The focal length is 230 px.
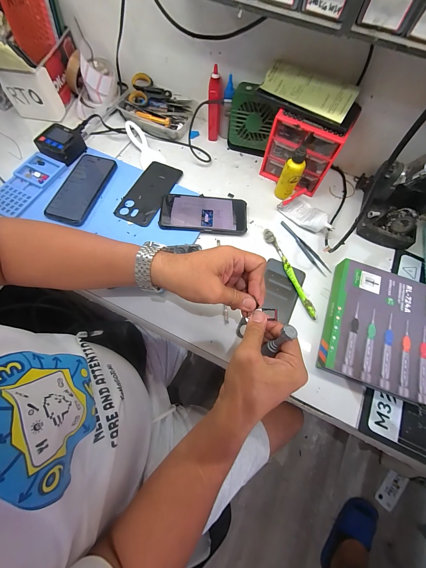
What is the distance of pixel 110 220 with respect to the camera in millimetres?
433

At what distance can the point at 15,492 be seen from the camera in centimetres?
16.0

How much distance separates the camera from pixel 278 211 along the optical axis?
474 mm

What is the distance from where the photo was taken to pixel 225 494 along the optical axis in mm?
414

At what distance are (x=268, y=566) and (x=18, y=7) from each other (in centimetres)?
173.6

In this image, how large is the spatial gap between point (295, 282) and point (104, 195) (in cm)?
39.9

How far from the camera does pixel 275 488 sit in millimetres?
927

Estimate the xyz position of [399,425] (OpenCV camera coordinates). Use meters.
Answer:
(0.271, 0.208, 0.331)

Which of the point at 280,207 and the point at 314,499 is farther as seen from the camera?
the point at 314,499

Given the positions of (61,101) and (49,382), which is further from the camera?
(61,101)

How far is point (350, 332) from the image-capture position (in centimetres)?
35.0

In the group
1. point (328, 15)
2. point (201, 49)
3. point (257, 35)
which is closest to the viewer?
point (328, 15)

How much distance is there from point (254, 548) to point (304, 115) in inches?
54.37

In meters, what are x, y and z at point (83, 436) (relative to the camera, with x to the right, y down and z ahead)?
(-0.151, 0.177, 0.256)

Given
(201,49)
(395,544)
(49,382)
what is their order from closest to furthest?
(49,382)
(201,49)
(395,544)

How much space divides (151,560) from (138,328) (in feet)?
1.245

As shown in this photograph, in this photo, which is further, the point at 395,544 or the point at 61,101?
the point at 395,544

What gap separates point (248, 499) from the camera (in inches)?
35.78

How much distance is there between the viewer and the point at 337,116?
1.266 feet

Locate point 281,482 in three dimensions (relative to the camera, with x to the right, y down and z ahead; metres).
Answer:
(0.285, 0.837, 0.936)

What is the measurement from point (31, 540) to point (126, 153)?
594 mm

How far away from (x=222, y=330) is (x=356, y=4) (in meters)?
0.417

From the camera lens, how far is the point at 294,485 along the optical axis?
3.053ft
